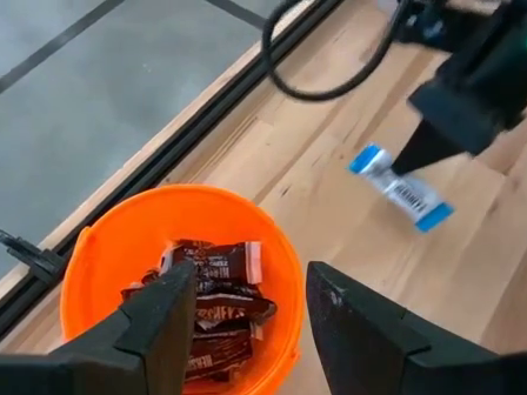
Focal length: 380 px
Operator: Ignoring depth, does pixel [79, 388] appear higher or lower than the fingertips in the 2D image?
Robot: Pixel [79, 388] is lower in the 2D image.
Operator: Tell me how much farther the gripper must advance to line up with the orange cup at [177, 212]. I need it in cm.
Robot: Roughly 16.6 centimeters ahead of the tips.
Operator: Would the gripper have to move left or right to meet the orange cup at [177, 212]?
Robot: left
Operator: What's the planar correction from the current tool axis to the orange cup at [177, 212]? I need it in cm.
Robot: It's 4.2 centimeters left and 3.8 centimeters down in the gripper's frame.
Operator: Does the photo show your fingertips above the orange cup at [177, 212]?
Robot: No.
